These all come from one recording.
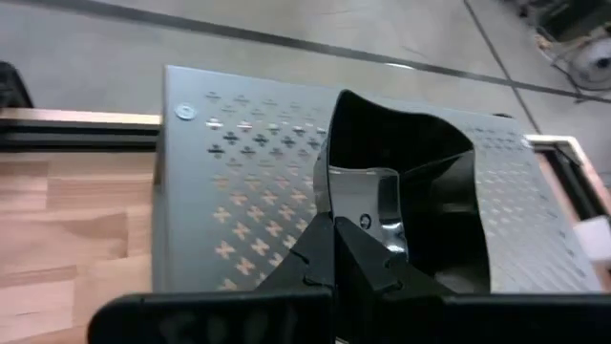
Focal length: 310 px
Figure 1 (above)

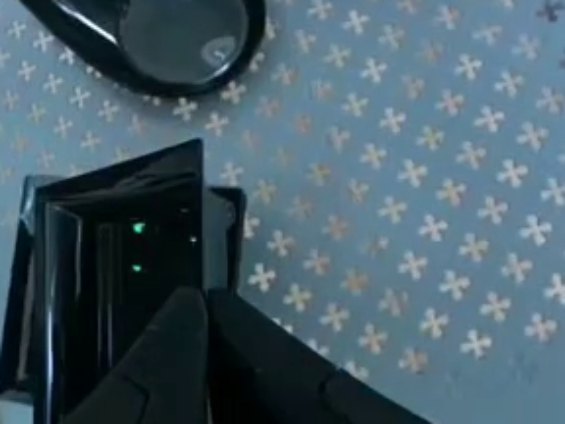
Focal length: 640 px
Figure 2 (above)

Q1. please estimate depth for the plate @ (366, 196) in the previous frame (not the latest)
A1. Approximately 15.7 cm.

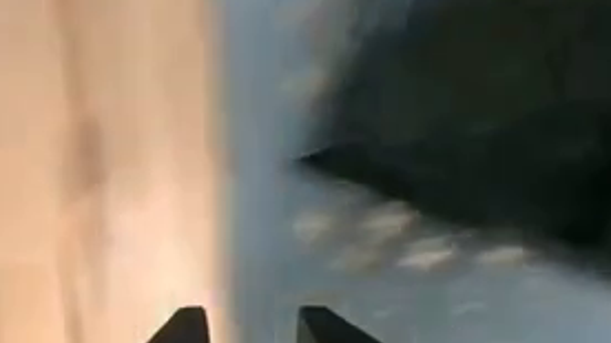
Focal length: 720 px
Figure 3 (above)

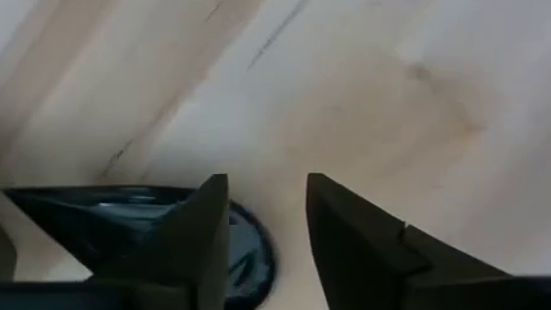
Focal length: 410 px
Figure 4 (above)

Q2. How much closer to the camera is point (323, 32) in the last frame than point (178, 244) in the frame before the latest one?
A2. 16.2 cm.

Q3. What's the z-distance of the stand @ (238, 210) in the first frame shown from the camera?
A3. Approximately 15.2 cm.

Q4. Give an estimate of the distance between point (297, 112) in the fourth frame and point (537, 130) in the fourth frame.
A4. Approximately 8.6 cm.

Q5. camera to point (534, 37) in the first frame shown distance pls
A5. Approximately 351.0 cm.

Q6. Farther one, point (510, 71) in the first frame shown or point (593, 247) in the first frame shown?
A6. Point (510, 71) in the first frame shown.

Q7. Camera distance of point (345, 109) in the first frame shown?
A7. Approximately 14.1 cm.

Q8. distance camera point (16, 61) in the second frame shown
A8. Approximately 20.5 cm.

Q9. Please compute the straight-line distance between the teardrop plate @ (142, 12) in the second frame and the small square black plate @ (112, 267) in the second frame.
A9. Approximately 8.6 cm.

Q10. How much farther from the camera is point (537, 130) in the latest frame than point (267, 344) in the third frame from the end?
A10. 7.3 cm.

